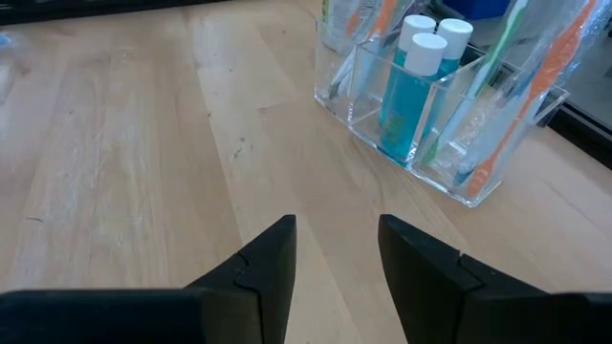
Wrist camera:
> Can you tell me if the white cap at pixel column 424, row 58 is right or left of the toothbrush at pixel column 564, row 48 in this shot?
left
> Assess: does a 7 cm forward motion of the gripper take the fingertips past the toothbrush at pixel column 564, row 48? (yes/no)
no
